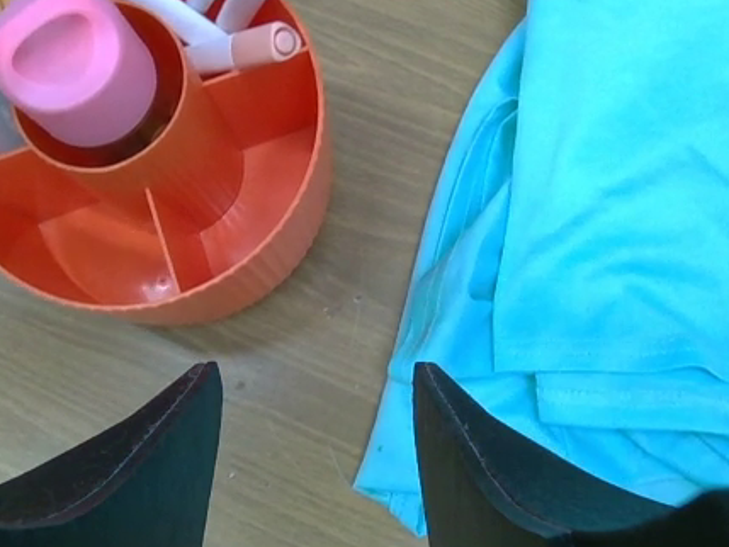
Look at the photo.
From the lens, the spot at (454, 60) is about 35.0 cm away.
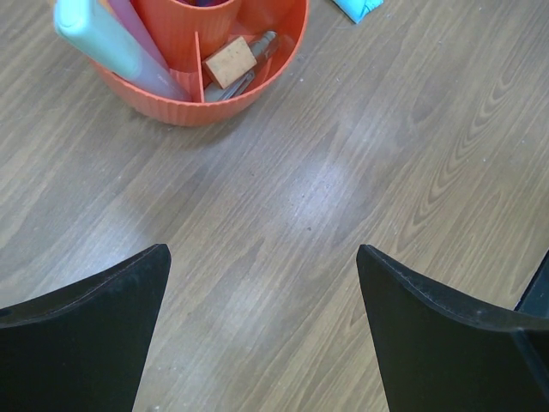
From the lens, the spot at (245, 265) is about 30.8 cm away.
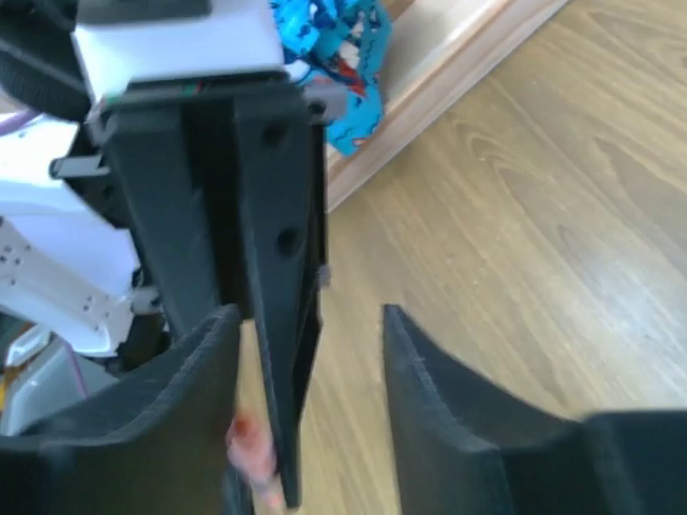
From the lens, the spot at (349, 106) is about 59.5 cm away.
